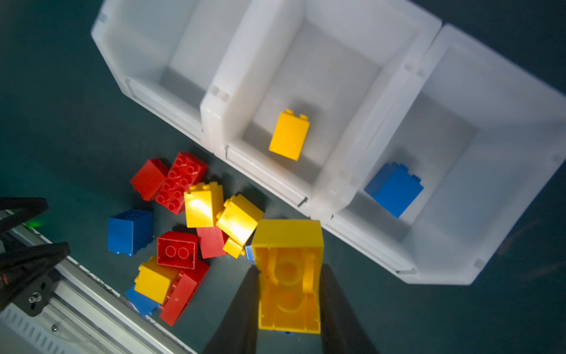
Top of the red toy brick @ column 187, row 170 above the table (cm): 2.2
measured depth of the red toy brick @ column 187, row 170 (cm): 22.9
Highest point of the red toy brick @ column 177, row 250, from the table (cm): 2.3
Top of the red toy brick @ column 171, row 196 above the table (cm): 2.3
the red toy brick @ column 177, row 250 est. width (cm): 4.8
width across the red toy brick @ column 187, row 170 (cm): 3.5
